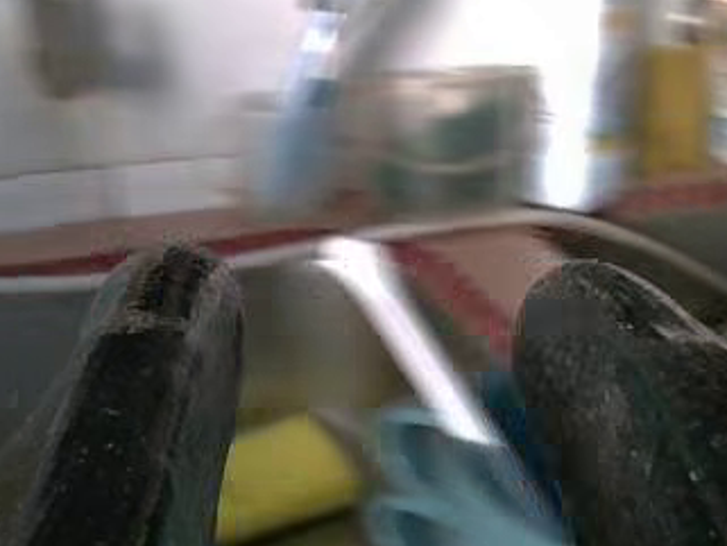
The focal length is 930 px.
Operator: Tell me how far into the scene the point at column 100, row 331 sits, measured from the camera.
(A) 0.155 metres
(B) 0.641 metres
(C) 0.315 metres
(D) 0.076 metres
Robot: D
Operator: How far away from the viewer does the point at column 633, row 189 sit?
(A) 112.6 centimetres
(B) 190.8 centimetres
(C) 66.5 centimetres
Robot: C
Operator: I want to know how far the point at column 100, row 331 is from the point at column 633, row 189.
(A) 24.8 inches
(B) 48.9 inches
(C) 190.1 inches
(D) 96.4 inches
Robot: A
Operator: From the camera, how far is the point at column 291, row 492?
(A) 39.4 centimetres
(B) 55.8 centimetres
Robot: B
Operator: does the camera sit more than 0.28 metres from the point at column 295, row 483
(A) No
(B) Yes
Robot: B
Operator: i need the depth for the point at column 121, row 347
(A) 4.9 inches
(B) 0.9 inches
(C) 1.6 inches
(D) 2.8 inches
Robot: D
